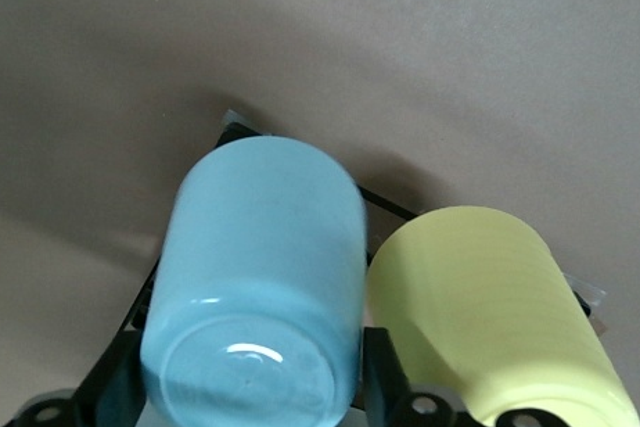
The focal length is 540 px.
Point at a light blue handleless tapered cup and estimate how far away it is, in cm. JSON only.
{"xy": [255, 316], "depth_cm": 12.9}
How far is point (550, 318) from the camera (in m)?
0.159
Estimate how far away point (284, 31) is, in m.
0.270
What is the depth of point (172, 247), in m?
0.161
